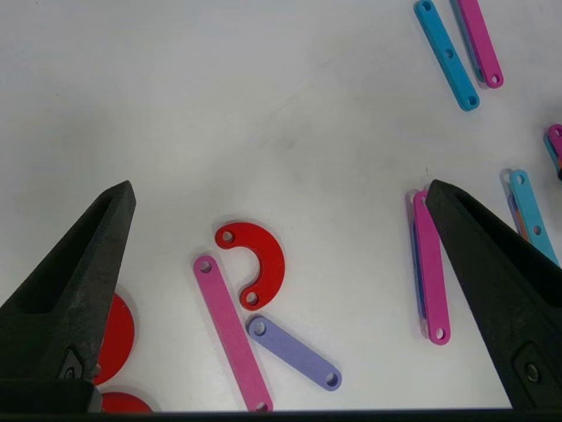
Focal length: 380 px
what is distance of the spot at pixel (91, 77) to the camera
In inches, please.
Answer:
11.0 in or so.
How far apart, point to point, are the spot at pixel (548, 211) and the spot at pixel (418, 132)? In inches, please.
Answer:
Close to 6.3 in.
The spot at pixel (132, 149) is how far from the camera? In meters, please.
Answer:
Maybe 0.281 m.
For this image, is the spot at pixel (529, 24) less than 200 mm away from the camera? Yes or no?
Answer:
No
